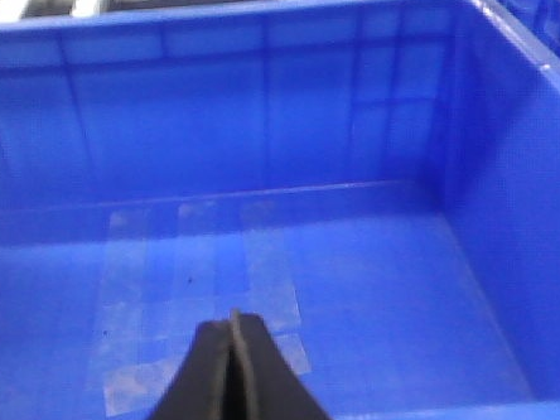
(1) Which direction and how far sideways to align the fingertips with the blue crate seen at x=53, y=193?
A: left: 0.140 metres B: right: 0.140 metres
Solution: A: left: 0.140 metres
(2) What distance separates the blue crate seen at x=53, y=193 from the camera?
A: 0.818 metres B: 0.502 metres
Solution: B: 0.502 metres
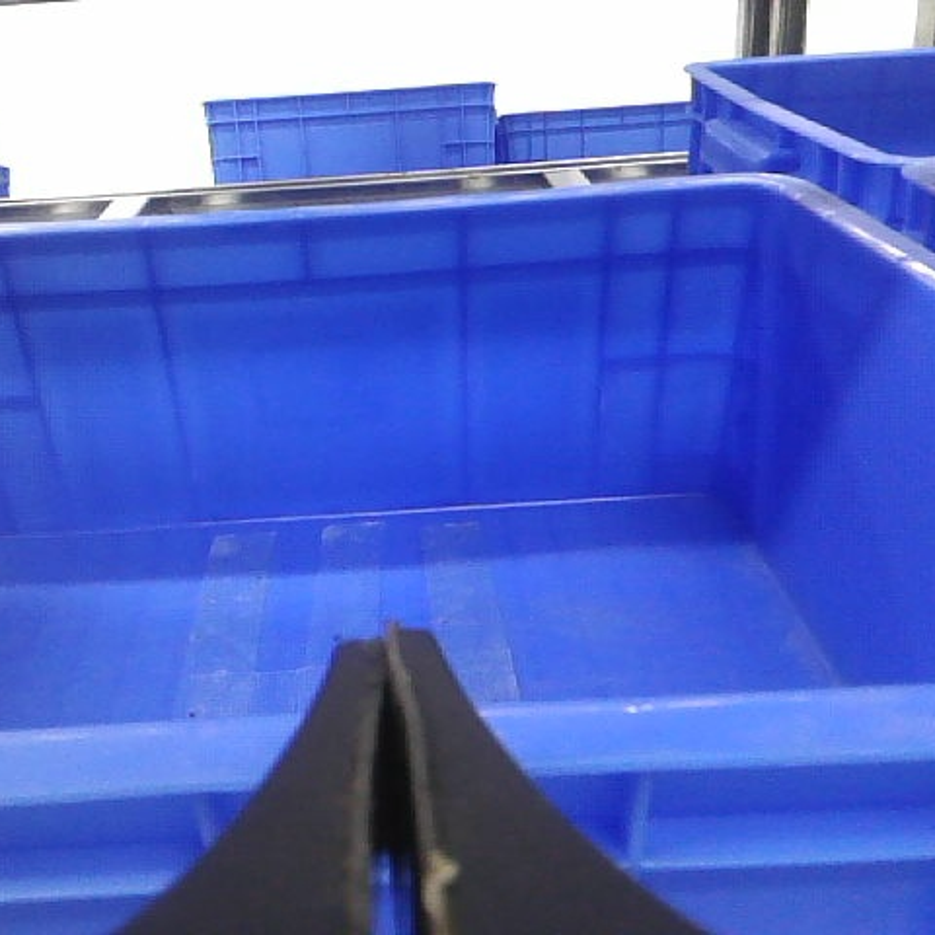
(3) Which direction and how far sideways to align the fingertips with the blue crate seen at x=649, y=439?
A: left: 0.133 metres B: right: 0.133 metres
Solution: B: right: 0.133 metres
(4) What distance separates the blue crate seen at x=649, y=439 from the camera?
A: 0.473 metres B: 0.702 metres
Solution: A: 0.473 metres
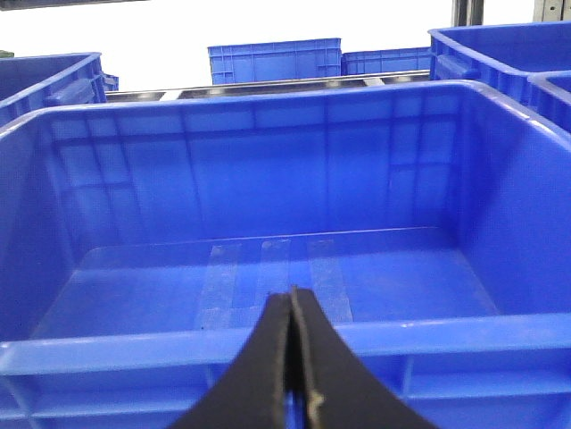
(5) Which direction and how far sideways to align the fingertips with the blue crate seen at x=413, y=201?
A: left: 0.135 metres B: right: 0.135 metres
Solution: B: right: 0.135 metres
(6) What distance separates the blue crate seen at x=413, y=201 from the camera?
A: 0.473 metres B: 0.805 metres C: 1.368 metres D: 0.278 metres
Solution: A: 0.473 metres
